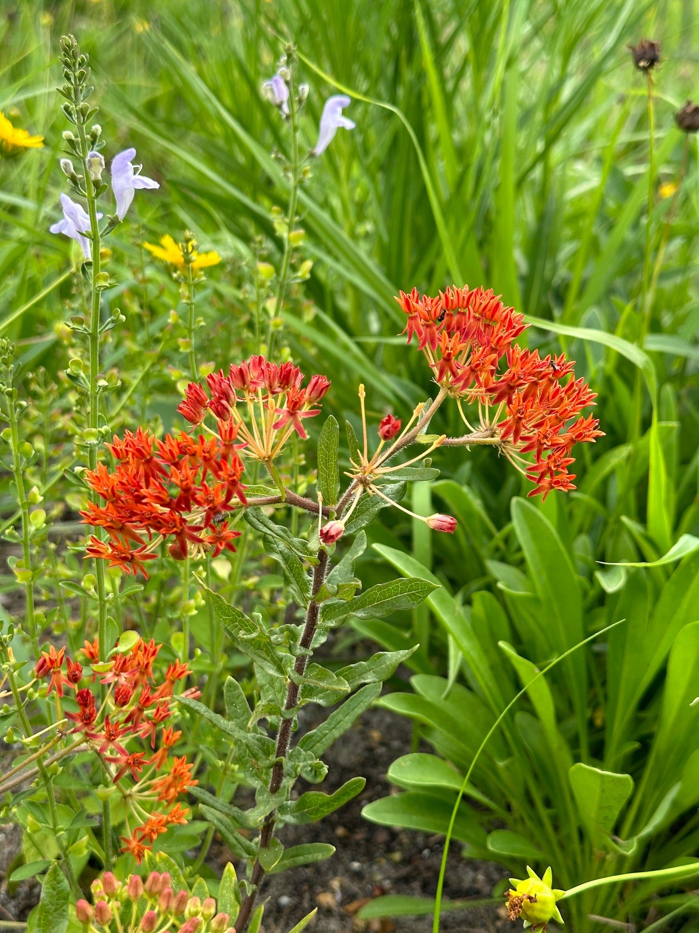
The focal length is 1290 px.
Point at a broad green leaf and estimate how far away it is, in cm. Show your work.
Pixel: (426, 817)
Edges: (367, 803), (484, 830)
Size in pixels = √((484 − 367)² + (830 − 803)²) = 120 px
Real size ≈ 5.7 cm
Depth = focal length × real size / size in pixels = 1290 × 5.7 / 120 = 61.3 cm
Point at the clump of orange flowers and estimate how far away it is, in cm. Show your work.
Pixel: (129, 724)
Edges: (96, 638), (165, 830)
Size in pixels = √((165 − 96)² + (830 − 638)²) = 204 px
Real size ≈ 7.8 cm
Depth = focal length × real size / size in pixels = 1290 × 7.8 / 204 = 49.3 cm
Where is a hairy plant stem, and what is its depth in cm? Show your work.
Pixel: (95, 404)
Edges: (73, 79), (106, 869)
Size in pixels = √((106 − 73)² + (869 − 79)²) = 791 px
Real size ≈ 30.3 cm
Depth = focal length × real size / size in pixels = 1290 × 30.3 / 791 = 49.4 cm
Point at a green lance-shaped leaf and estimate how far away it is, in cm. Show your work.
Pixel: (382, 599)
Edges: (322, 616), (438, 584)
Size in pixels = √((438 − 322)² + (616 − 584)²) = 120 px
Real size ≈ 4.4 cm
Depth = focal length × real size / size in pixels = 1290 × 4.4 / 120 = 47.3 cm
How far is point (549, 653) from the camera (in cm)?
65.5
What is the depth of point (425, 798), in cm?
61.8
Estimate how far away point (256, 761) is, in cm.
50.2
